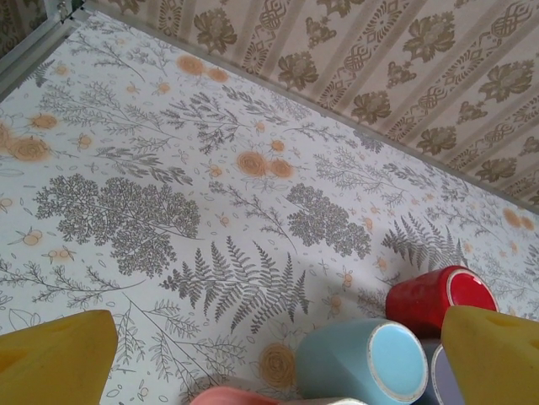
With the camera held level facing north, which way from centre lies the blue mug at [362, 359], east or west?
east
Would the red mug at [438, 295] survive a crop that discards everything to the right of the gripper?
no
